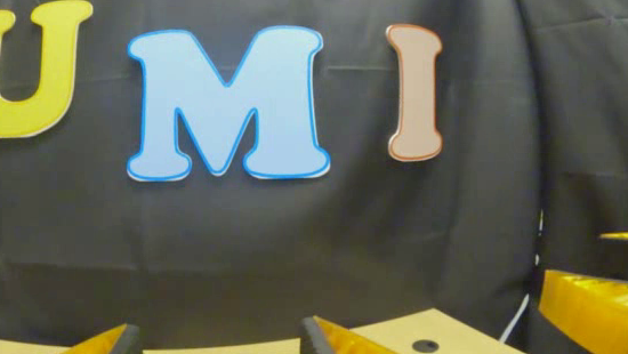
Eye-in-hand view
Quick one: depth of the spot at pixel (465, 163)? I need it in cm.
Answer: 68.5 cm
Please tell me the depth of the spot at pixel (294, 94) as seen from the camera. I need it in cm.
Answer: 55.1 cm
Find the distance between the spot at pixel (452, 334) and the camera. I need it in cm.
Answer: 60.3 cm
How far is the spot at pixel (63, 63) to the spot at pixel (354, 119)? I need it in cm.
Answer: 47.6 cm
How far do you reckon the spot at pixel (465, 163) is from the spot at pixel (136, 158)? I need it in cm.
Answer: 59.5 cm
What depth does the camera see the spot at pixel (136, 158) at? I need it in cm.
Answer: 47.9 cm
